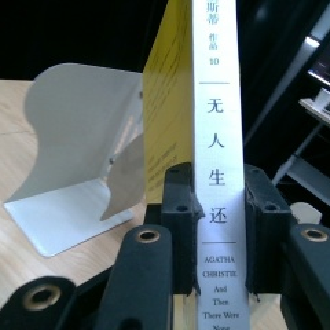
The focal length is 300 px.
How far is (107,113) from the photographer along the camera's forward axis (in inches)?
14.57

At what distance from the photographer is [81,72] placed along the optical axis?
0.30 m

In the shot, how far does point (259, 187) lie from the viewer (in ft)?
0.28

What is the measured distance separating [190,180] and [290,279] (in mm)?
39

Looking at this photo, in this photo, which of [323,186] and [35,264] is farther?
[323,186]

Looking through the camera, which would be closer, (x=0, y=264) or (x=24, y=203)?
(x=0, y=264)

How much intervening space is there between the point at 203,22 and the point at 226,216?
62 millimetres

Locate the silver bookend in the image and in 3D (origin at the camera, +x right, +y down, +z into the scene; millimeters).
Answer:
[74, 165], at (-114, 1, 390)

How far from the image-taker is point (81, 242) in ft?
1.14

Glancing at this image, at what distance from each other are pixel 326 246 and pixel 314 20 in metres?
2.20

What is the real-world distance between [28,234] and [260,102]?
2023mm

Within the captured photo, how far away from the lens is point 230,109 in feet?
0.29

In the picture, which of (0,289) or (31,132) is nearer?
(0,289)

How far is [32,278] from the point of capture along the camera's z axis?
0.956 feet

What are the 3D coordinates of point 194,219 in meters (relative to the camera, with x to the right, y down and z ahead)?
(0.008, 0.014, 0.078)

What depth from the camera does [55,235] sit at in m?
0.34

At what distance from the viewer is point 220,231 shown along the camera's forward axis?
83 mm

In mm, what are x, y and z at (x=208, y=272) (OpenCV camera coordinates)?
(12, 29, 80)
